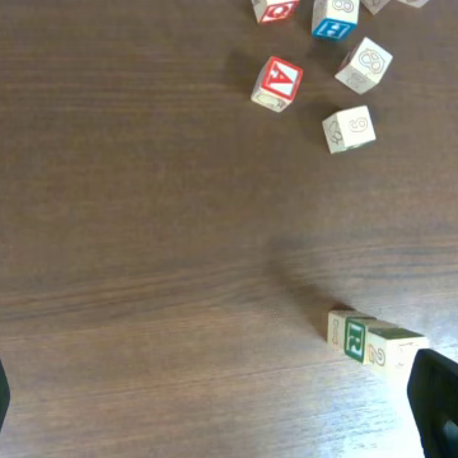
* **the pale cube at pixel (346,126) from gripper fingertips:** 301 mm.
